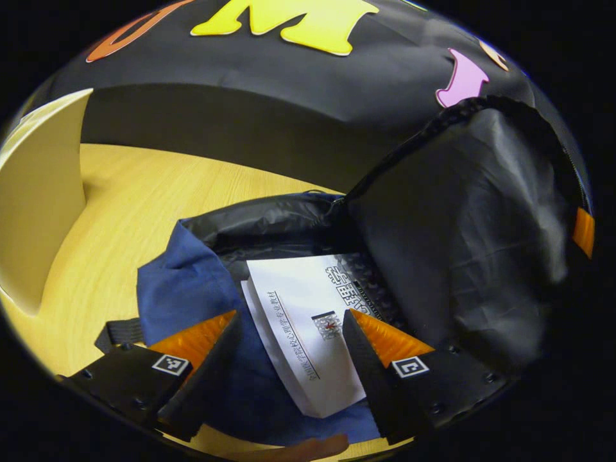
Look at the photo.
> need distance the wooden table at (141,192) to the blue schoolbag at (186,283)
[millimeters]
~207 mm
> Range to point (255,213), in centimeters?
~18.0 cm
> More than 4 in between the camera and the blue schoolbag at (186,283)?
yes
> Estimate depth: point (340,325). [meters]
~0.140 m
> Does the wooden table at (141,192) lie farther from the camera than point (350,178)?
no
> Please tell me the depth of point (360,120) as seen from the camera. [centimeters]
~33.7 cm
